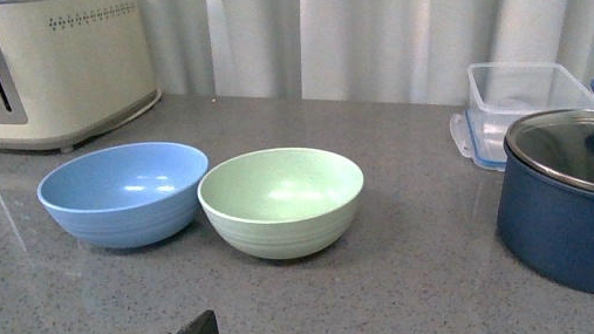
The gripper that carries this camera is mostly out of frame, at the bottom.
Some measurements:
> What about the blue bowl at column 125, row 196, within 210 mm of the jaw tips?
no
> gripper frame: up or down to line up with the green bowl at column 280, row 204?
down
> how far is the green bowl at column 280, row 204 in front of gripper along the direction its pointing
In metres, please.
0.305 m
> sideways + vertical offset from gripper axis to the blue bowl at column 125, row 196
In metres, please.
0.233 m left, 0.132 m down
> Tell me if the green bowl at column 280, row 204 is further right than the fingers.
no
